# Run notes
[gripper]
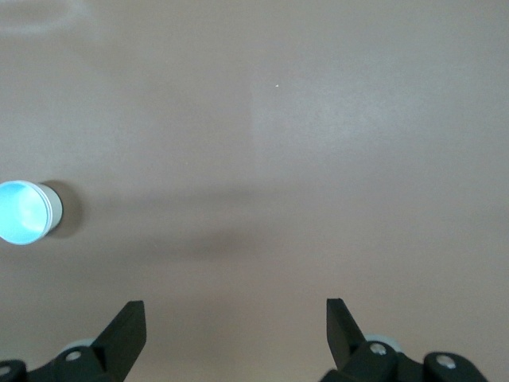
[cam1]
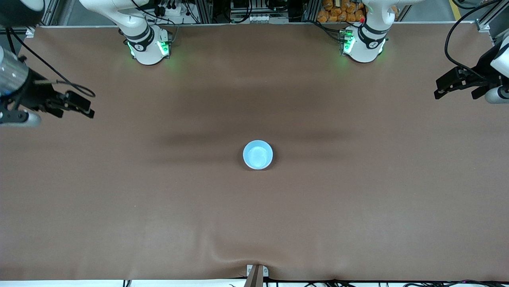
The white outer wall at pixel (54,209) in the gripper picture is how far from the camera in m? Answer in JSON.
{"value_m": 0.603}
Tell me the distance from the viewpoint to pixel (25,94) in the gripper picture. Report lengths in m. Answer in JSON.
{"value_m": 0.601}
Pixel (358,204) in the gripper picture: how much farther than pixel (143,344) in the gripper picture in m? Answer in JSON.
{"value_m": 0.427}
